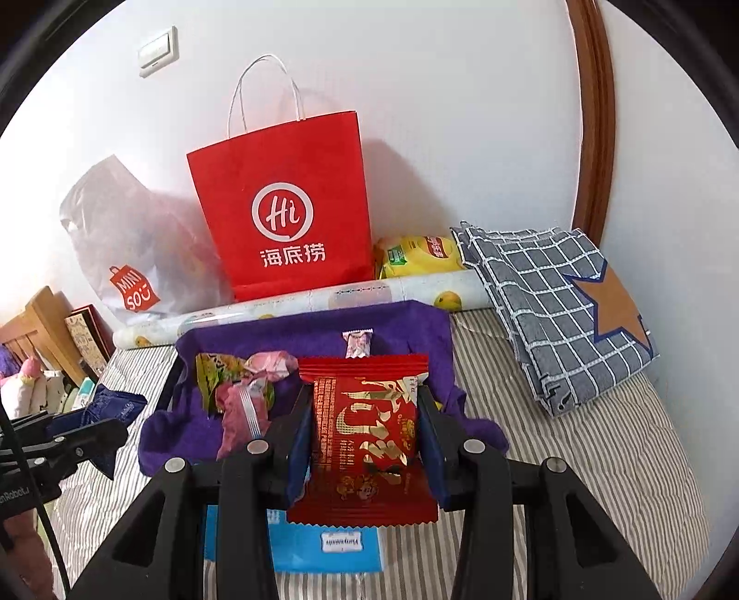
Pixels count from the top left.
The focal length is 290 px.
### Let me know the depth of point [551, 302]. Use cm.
Approximately 33.3cm.

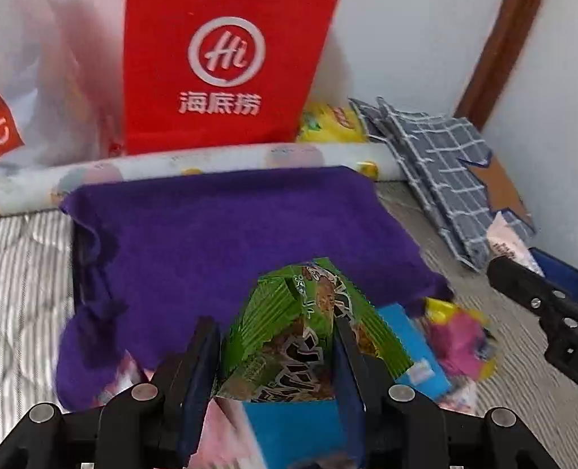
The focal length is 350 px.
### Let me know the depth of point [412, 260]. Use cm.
Approximately 35.4cm.

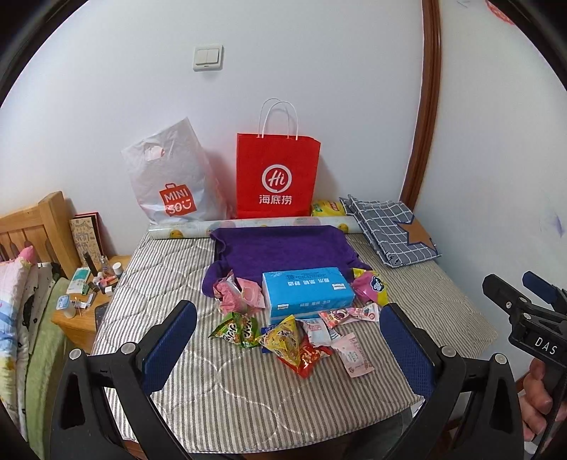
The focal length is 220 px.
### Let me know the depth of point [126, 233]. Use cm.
Approximately 68.6cm.

